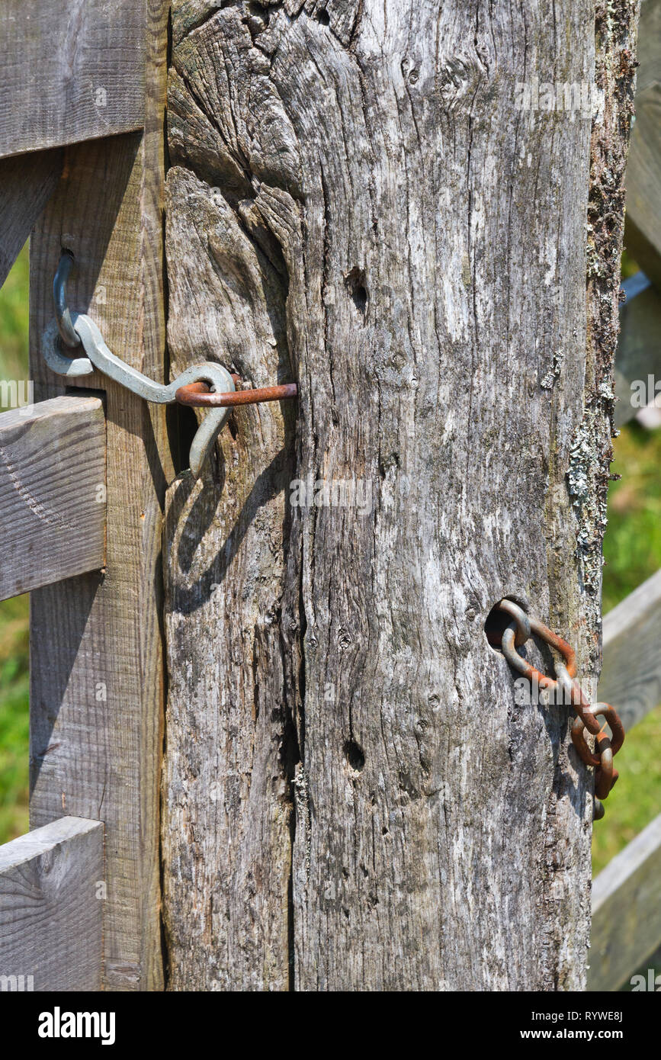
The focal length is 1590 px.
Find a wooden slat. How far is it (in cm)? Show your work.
Position in the image: (120, 603)
Endpoints: (112, 989), (149, 10)
Size in the image = sqrt((149 - 112)**2 + (989 - 10)**2) = 980 px
Physical size ~ 59.5 cm
Distance from the camera = focal length * physical size / size in the image = 1590 * 59.5 / 980 = 96.5 cm
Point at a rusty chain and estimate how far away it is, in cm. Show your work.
Position in the image: (570, 690)
Endpoints: (506, 599), (617, 777)
Size in the image = sqrt((617 - 506)**2 + (777 - 599)**2) = 210 px
Physical size ~ 12.3 cm
Distance from the camera = focal length * physical size / size in the image = 1590 * 12.3 / 210 = 93.1 cm
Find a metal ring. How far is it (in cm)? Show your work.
Position in the image: (62, 301)
Endpoints: (62, 250), (78, 374)
Size in the image = sqrt((78 - 62)**2 + (374 - 250)**2) = 125 px
Physical size ~ 7.4 cm
Distance from the camera = focal length * physical size / size in the image = 1590 * 7.4 / 125 = 94.1 cm
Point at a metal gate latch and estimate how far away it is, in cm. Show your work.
Position in the image: (180, 389)
Endpoints: (51, 323), (296, 396)
Size in the image = sqrt((296 - 51)**2 + (396 - 323)**2) = 256 px
Physical size ~ 14.9 cm
Distance from the camera = focal length * physical size / size in the image = 1590 * 14.9 / 256 = 92.5 cm
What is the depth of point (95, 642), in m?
0.971
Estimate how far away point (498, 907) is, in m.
0.940
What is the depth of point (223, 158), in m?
0.907
